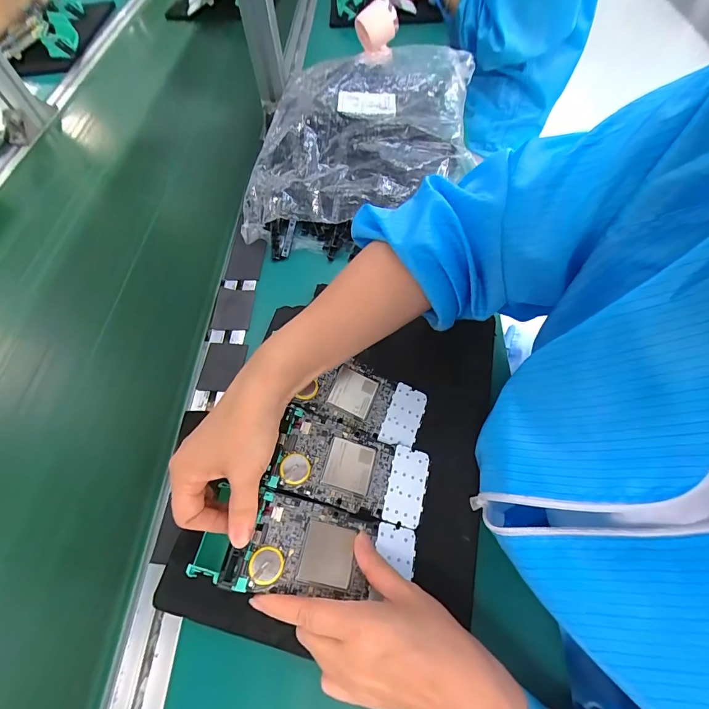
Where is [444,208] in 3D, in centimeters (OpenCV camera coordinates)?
(6.5, -10.5, 27.0)

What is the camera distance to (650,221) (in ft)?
0.64

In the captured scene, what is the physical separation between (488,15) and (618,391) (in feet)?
2.76

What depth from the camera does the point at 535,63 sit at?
76.1cm

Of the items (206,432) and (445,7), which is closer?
(206,432)

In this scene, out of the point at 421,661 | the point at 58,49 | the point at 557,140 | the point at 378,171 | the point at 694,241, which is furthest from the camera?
the point at 58,49

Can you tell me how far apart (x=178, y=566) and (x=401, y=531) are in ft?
0.62

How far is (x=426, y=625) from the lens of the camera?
0.781ft

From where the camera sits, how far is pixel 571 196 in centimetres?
22.8

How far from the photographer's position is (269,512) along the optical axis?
0.29 m

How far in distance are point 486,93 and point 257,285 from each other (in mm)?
777

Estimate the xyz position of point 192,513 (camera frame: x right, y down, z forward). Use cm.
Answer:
(-11.7, 11.4, 26.9)

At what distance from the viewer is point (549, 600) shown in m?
0.21

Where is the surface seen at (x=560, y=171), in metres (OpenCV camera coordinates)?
(0.127, -0.113, 0.231)

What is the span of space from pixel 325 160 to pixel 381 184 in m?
0.09

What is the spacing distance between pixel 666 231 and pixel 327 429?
0.27 metres

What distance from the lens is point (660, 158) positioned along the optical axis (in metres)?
0.19

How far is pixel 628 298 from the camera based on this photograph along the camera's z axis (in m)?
0.20

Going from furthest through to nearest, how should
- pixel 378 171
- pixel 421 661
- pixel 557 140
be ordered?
pixel 378 171, pixel 557 140, pixel 421 661

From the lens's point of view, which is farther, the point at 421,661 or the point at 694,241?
the point at 421,661

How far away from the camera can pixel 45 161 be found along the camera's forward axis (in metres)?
0.70

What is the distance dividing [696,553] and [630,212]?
7.13 inches

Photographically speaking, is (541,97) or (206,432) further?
(541,97)
